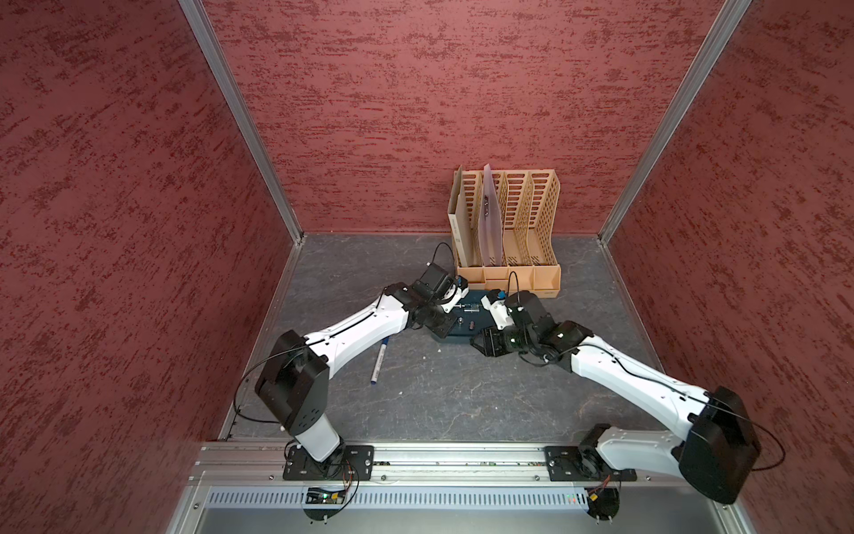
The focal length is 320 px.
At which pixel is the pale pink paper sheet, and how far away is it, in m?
(489, 218), 1.171 m
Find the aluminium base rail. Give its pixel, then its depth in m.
(392, 463), 0.764 m
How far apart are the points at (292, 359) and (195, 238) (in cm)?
47.3
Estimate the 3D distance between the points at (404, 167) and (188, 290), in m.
0.665
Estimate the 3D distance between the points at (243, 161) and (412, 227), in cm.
58.3
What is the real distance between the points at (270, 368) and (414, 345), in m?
0.527
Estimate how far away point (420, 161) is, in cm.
102.3
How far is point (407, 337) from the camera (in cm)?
96.1
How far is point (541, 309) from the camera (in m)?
0.631
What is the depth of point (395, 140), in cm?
96.7
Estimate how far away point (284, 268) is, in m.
1.190
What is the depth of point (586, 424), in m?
0.819
